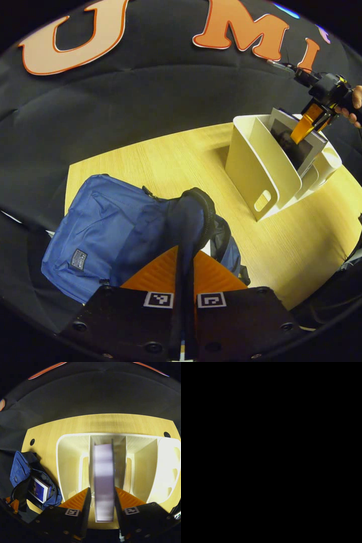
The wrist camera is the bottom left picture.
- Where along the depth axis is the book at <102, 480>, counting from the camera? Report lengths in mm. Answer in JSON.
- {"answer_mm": 135}
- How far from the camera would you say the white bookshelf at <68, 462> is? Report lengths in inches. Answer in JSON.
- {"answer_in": 10}
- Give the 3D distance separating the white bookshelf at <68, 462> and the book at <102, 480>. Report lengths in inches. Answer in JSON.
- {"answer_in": 6}
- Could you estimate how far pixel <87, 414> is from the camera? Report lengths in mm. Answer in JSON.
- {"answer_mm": 408}
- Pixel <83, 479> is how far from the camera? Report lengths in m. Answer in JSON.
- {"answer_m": 0.33}
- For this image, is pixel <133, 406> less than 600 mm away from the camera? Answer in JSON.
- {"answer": true}
